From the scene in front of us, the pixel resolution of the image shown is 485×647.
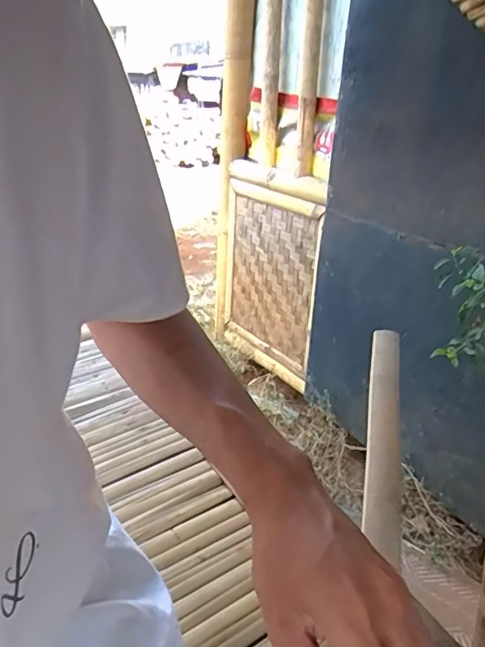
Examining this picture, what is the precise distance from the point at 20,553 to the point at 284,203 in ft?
4.527

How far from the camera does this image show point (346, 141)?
1267 mm

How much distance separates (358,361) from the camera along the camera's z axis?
134.0 centimetres

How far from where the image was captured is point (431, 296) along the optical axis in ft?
3.539

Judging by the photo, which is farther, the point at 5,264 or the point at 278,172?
the point at 278,172

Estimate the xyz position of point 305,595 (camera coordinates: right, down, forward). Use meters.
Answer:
(0.030, 0.131, 0.242)

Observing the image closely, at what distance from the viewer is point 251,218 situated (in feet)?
5.359

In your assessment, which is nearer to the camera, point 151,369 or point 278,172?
point 151,369

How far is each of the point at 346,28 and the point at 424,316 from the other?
0.690 m

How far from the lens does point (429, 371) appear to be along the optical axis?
1.179 meters

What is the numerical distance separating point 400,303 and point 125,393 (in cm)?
72.4

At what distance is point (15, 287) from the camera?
199mm

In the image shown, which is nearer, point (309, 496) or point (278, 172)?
point (309, 496)

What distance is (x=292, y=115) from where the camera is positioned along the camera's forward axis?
4.724ft

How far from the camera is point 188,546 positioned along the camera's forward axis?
0.496m

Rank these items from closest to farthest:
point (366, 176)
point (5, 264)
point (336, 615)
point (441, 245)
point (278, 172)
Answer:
point (5, 264)
point (336, 615)
point (441, 245)
point (366, 176)
point (278, 172)

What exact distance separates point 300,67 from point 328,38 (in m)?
0.125

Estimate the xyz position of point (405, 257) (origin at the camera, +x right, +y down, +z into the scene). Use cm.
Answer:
(36.1, -14.6, 112.1)

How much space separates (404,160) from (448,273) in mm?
559

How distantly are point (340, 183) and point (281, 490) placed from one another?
115.7 cm

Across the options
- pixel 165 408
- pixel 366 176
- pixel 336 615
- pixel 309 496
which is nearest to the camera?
pixel 336 615

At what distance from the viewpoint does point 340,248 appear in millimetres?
1330

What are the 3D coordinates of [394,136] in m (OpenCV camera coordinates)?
(0.349, -0.430, 1.161)
